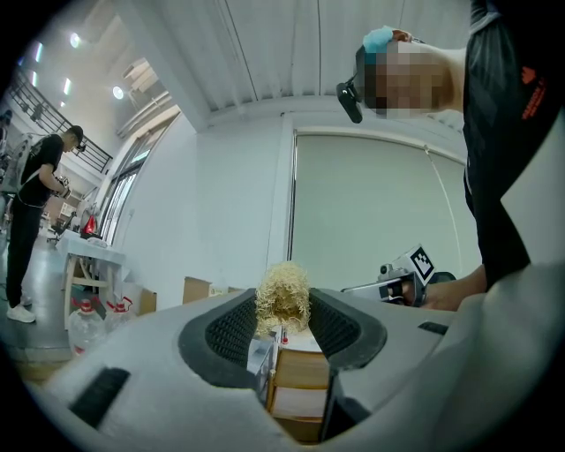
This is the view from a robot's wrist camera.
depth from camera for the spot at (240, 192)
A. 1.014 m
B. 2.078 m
A
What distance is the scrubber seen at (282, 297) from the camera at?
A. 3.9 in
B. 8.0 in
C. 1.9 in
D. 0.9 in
A
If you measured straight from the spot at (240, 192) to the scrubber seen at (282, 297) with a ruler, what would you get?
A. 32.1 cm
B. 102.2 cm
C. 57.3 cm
B
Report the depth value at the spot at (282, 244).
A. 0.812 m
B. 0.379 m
A
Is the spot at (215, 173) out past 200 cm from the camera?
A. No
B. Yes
A
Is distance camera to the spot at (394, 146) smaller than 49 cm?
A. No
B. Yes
A
